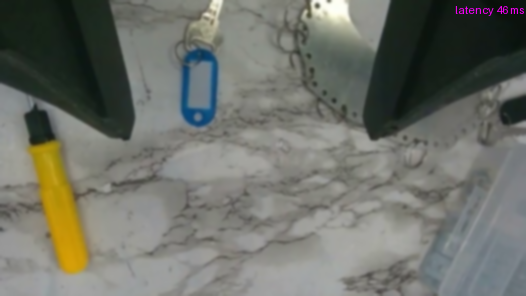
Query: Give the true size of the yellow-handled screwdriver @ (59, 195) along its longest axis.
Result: 103 mm.
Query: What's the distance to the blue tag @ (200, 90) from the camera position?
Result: 271 mm.
